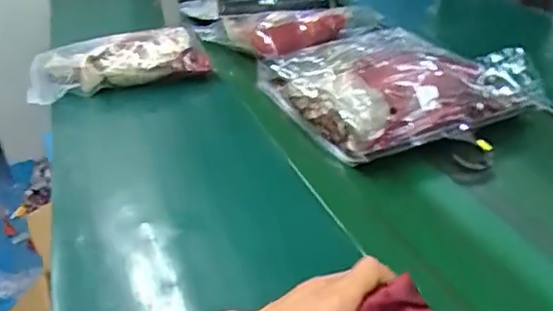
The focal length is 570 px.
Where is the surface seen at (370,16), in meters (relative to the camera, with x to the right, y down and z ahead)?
(0.189, -0.282, 1.179)

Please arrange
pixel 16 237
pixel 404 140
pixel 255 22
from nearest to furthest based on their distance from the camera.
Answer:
pixel 404 140 < pixel 255 22 < pixel 16 237

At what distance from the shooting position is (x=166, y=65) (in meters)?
1.118

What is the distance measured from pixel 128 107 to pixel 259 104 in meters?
0.279

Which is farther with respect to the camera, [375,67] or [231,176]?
[231,176]

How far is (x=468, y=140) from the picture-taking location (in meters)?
0.783

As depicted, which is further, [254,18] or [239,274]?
[254,18]

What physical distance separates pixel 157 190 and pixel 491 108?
906 mm

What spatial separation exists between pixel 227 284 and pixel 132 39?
0.515m

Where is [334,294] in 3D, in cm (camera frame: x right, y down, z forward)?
(4.9, 11.8, 49.7)

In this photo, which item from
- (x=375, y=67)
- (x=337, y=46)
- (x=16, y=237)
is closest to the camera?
(x=375, y=67)

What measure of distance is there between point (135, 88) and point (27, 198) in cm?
133.5

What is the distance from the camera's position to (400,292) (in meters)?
0.506

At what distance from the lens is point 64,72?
1.148 m

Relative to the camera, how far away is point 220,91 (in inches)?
45.70

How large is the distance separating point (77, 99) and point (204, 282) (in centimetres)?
51.7

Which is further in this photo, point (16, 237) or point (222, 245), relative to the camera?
point (16, 237)

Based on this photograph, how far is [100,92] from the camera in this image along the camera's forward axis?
3.806 feet

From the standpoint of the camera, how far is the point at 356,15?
1.192m

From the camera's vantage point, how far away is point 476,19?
1568mm

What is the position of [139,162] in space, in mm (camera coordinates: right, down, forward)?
(-332, 17, 1376)

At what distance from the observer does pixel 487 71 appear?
83.0 centimetres

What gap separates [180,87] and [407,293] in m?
0.769
